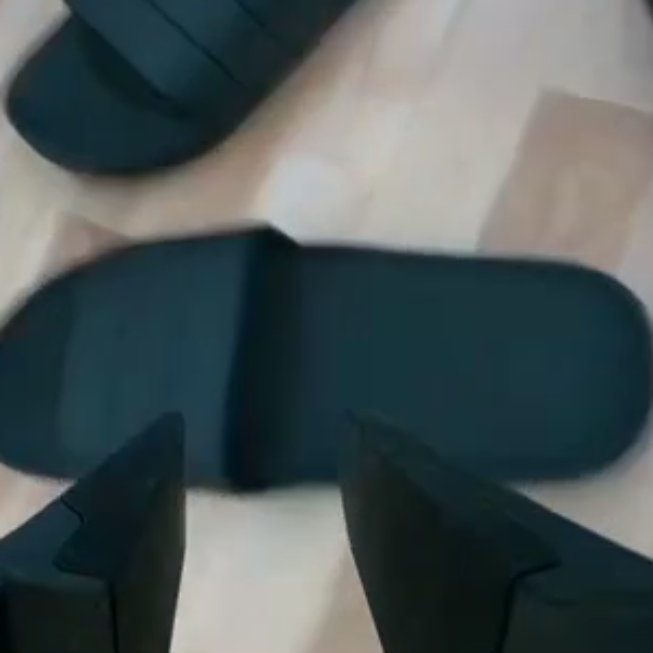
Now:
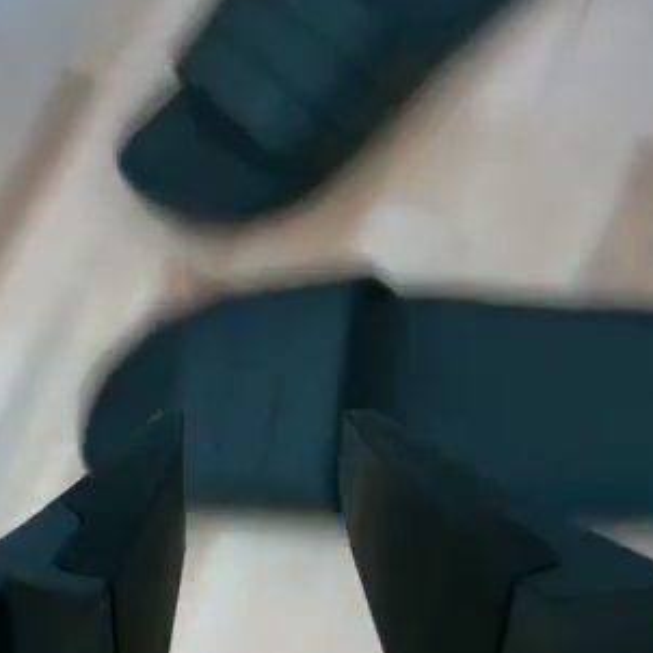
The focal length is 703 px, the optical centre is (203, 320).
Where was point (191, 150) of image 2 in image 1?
[85, 95]
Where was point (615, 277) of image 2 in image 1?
[514, 232]
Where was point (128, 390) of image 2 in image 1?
[20, 355]
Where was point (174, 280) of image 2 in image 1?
[70, 234]
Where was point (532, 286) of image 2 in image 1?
[434, 241]
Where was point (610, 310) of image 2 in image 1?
[507, 267]
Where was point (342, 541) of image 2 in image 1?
[244, 503]
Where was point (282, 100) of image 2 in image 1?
[178, 42]
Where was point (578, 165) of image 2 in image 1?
[482, 116]
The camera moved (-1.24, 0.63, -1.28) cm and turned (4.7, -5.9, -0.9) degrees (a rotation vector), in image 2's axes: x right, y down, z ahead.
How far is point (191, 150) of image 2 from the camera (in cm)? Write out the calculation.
In image 1: (85, 95)
Lens distortion: small
Corrected for the turn = (85, 95) rotated by (-4.7, 5.9, 0.9) degrees = (163, 158)
Disparity in x = 163 - 191 = -28 px
Pixels from centre = 163 - 203 = -40 px
Depth = (focal length · move right - pixels from centre · move ahead) / disparity = (703 · (-1.24) - (-40) · (-1.28)) / (-28) = (-871.72 - 51.2) / (-28) = -922.92 / (-28) = 33.0 cm
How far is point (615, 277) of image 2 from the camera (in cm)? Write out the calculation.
In image 1: (514, 232)
Lens distortion: small
Corrected for the turn = (514, 232) rotated by (-4.7, 5.9, 0.9) degrees = (604, 293)
Disparity in y = 293 - 277 = 16 px
Pixels from centre = 293 - 320 = -27 px
Depth = (focal length · move down - pixels from centre · move ahead) / disparity = (703 · 0.63 - (-27) · (-1.28)) / 16 = (442.89 - 34.56) / 16 = 408.33 / 16 = 25.5 cm
